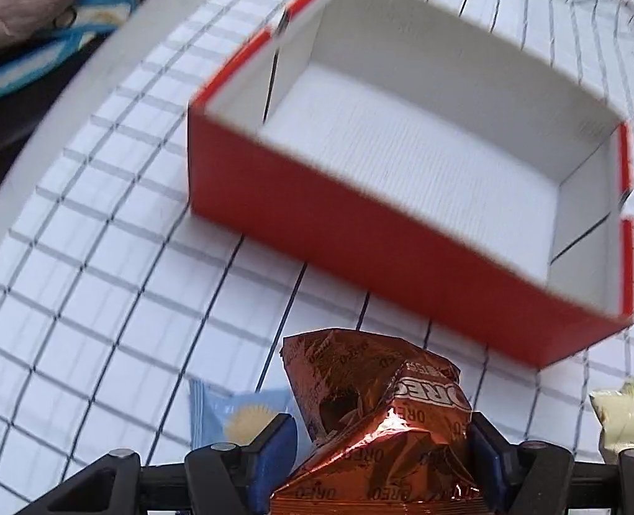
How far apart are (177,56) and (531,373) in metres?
0.414

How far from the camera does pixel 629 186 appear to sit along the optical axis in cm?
28.4

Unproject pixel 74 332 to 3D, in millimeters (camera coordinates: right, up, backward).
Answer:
(-159, -43, -271)

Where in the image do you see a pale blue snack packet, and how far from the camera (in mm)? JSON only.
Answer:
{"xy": [235, 415], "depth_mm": 252}

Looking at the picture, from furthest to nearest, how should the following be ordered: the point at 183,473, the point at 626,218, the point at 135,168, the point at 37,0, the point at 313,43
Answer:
the point at 37,0
the point at 313,43
the point at 135,168
the point at 626,218
the point at 183,473

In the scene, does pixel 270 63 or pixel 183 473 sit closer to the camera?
pixel 183 473

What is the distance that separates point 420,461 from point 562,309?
0.165m

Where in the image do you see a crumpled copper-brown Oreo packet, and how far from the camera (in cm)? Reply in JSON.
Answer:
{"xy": [384, 440], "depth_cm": 11.5}

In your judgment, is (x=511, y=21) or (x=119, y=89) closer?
(x=119, y=89)

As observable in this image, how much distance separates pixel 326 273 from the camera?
321 mm

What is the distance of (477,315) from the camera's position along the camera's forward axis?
0.282 meters

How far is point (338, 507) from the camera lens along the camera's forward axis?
0.112 meters

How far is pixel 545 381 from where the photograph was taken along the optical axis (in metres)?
0.316

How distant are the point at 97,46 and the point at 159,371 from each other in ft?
2.651

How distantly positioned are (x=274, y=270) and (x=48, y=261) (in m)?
0.163

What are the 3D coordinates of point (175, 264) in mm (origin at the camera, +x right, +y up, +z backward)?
(-96, -3, -306)

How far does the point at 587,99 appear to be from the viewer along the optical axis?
0.334 meters

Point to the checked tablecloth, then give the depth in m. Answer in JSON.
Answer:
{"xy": [92, 247], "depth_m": 0.300}

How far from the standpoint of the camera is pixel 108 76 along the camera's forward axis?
1.234 ft

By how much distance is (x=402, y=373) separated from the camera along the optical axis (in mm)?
135

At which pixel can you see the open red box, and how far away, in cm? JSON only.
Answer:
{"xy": [384, 235], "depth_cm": 25.0}
